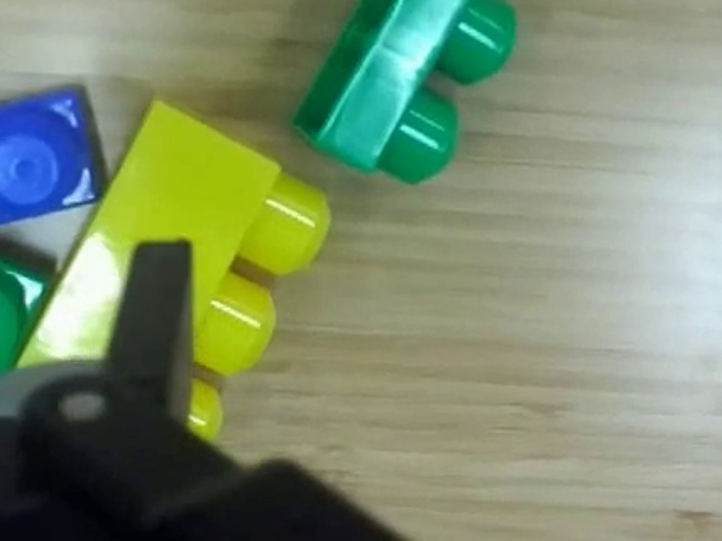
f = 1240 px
Seen from the camera, the point at column 492, row 399 lies at a depth of 38.5 cm.
The distance from the camera to the point at column 222, row 81 comes out to 35.4 cm.
The 3D distance between the point at column 222, row 81 and the point at column 114, row 291 comes to 6.9 cm.
The range from the camera to the point at column 271, row 46 is 35.4 cm.
